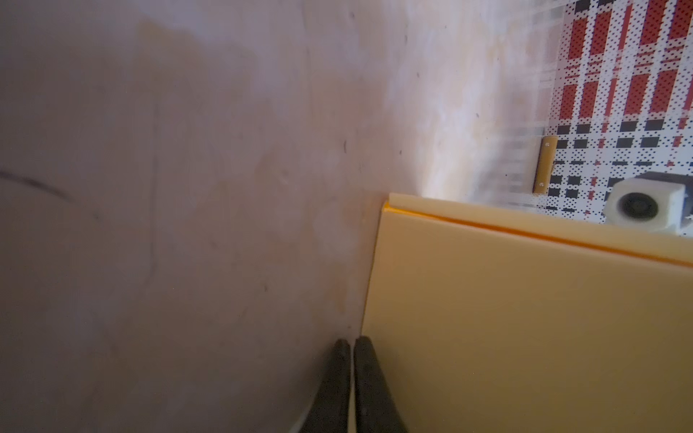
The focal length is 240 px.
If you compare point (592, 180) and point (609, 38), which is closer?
point (609, 38)

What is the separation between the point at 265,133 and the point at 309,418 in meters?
0.067

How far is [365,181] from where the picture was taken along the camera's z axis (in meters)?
0.096

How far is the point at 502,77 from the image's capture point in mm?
214

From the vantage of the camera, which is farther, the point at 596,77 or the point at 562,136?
the point at 562,136

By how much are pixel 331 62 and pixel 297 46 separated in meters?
0.012

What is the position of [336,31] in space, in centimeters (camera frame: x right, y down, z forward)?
(-0.5, -5.3, 7.6)

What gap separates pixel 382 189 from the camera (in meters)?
0.105

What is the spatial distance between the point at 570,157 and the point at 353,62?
2.339 feet

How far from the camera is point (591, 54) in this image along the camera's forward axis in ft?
1.653

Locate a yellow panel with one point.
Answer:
(525, 318)

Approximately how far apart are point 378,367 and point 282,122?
75mm

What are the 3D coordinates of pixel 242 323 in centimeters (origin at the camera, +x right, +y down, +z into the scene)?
(-3.0, 2.8, 6.6)

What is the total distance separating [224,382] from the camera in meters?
0.065

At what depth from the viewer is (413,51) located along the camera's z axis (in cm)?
10.8

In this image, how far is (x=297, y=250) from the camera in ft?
0.252

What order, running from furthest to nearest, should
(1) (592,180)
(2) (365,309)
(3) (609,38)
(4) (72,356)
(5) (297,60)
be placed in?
(1) (592,180), (3) (609,38), (2) (365,309), (5) (297,60), (4) (72,356)

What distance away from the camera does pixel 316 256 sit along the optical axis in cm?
8.3
